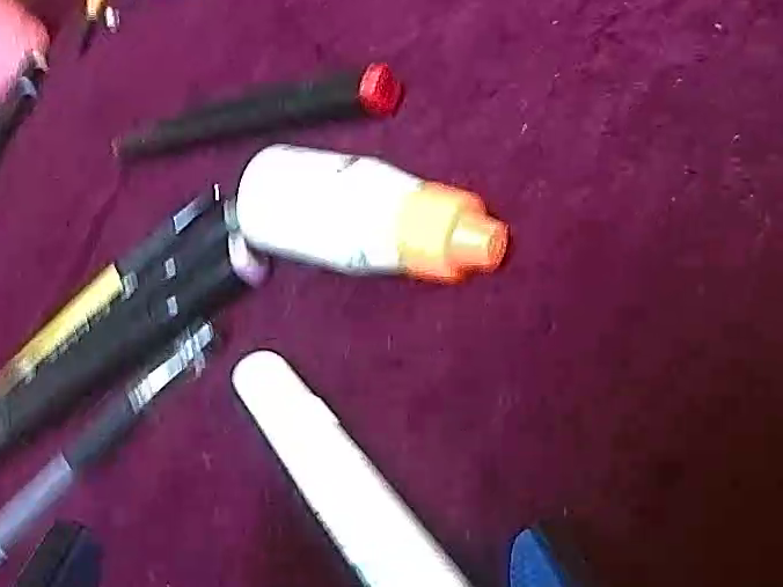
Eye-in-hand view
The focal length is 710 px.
How much jaw opening does the orange cap at (445,230) require? No need to be exact.
~1 in.
What's the distance between the red cap at (381,89) and the orange cap at (445,230)? No need to be exact.
~3 in.
